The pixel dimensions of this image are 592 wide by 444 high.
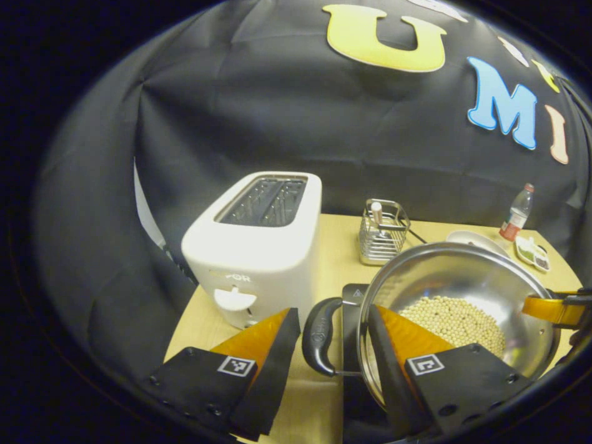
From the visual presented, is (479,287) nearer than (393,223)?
Yes

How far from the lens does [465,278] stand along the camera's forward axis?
0.188 meters

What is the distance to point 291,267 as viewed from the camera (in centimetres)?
16.7

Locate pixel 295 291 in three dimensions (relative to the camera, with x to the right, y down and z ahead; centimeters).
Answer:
(-0.3, 7.8, 18.5)

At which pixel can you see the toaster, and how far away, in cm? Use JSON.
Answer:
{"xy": [255, 245], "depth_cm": 17.9}

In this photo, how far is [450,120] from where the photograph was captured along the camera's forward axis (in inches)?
13.13

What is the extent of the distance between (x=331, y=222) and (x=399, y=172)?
0.762 feet

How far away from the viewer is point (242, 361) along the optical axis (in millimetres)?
70

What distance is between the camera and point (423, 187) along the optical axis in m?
0.449

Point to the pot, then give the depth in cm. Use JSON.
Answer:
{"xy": [460, 283], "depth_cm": 19.0}

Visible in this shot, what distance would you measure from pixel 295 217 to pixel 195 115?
16.97 inches

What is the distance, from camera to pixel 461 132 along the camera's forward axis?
0.339 meters

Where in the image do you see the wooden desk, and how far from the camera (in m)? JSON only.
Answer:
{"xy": [336, 245], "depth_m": 0.427}

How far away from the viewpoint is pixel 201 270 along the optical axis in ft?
0.574

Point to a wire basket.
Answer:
(383, 232)

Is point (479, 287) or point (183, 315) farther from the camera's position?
point (183, 315)

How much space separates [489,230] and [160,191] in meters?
1.096

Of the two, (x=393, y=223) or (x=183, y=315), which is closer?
(x=183, y=315)

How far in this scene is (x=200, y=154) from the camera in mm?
458

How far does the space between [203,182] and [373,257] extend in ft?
1.580

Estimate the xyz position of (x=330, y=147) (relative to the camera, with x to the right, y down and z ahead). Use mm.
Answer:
(74, -200, 432)

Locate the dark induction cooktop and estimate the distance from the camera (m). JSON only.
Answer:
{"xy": [353, 296], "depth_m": 0.248}

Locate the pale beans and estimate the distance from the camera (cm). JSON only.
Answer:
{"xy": [454, 321], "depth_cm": 15.3}
